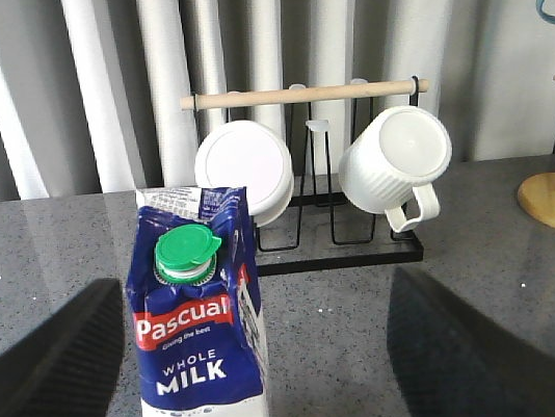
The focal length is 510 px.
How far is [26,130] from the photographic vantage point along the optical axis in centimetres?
61.5

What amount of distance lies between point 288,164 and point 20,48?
36.4 cm

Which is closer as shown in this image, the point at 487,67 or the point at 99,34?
the point at 99,34

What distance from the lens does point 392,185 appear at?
455 mm

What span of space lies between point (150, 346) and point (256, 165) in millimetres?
213

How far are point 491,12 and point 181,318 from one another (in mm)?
551

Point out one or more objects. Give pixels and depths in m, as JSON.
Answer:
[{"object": "milk", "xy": [202, 343], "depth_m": 0.265}]

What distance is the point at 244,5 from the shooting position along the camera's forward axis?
0.570 meters

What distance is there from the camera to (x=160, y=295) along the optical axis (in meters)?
0.250

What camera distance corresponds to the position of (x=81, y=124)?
65.8 centimetres

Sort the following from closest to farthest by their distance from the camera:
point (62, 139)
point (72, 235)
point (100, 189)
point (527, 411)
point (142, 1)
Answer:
1. point (527, 411)
2. point (142, 1)
3. point (72, 235)
4. point (62, 139)
5. point (100, 189)

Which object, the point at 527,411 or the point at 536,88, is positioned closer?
the point at 527,411

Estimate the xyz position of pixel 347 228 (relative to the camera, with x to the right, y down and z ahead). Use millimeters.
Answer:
(81, 22, 590)

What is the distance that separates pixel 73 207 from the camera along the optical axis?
0.660 metres

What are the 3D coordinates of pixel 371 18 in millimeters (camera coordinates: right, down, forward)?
(115, -233, 615)

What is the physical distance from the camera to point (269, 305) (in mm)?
497

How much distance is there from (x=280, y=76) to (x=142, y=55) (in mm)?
175

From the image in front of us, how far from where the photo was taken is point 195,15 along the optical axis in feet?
1.811
